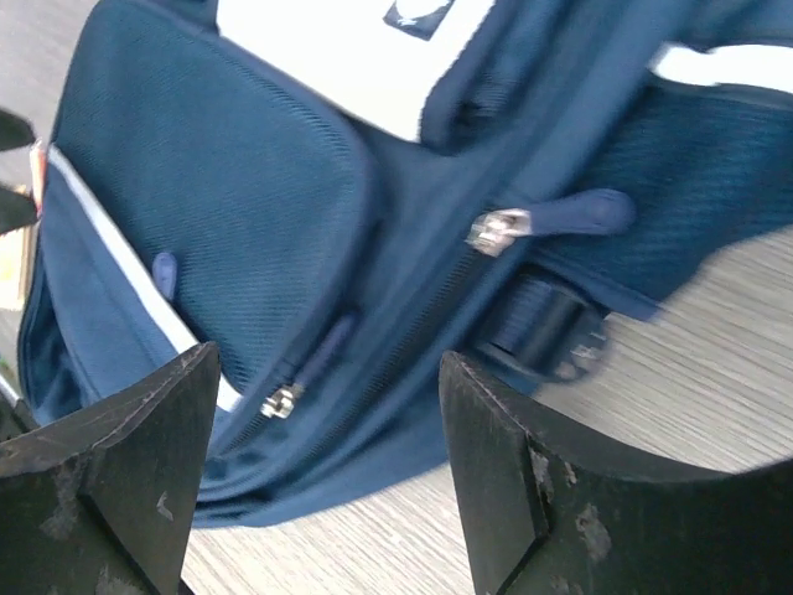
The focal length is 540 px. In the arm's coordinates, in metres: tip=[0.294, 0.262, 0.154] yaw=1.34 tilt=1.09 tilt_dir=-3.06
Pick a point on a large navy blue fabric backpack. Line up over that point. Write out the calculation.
Large navy blue fabric backpack: pixel (371, 185)
Going straight down, the gripper lands at: (387, 361)
Offset right in the picture ≈ 0.002 m
Offset up in the picture ≈ 0.058 m
Picture right, in the arm's axes = (cos(yaw), sin(yaw)) = (cos(1.34), sin(1.34)) = (0.229, 0.973)
Picture up, in the arm's axes = (-sin(yaw), cos(yaw)) = (-0.973, 0.229)
Move = offset right × picture right + offset up × picture up = 0.002 × (0.229, 0.973) + 0.058 × (-0.973, 0.229) = (-0.056, 0.015) m
Goal = tip + move = (0.294, 0.262) + (-0.056, 0.015) = (0.238, 0.277) m
Length of the move = √((-0.056)² + 0.015²) = 0.058 m
Lined up before the move (within 0.02 m)? 0.058 ≥ 0.02, so no
